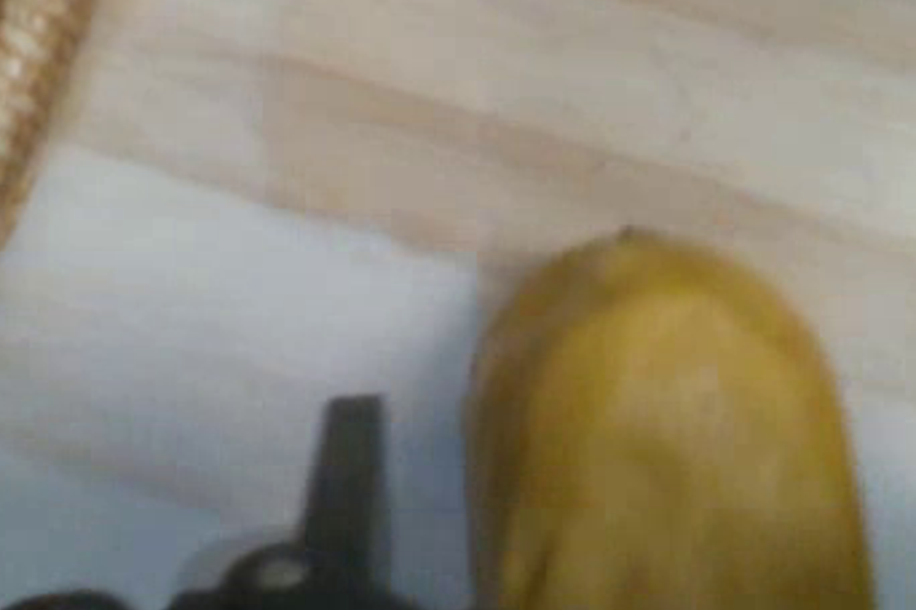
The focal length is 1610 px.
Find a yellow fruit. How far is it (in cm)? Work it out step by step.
Location: (662, 485)
Endpoints: (470, 485), (848, 446)
Apparent span = sqrt((848 - 470)^2 + (485 - 446)^2) = 380 px
True span ≈ 4.9 cm
Distance = focal length * true span / apparent span = 1610 * 4.9 / 380 = 20.8 cm
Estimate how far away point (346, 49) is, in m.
0.26
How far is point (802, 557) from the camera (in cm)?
19.9
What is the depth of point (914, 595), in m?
0.24
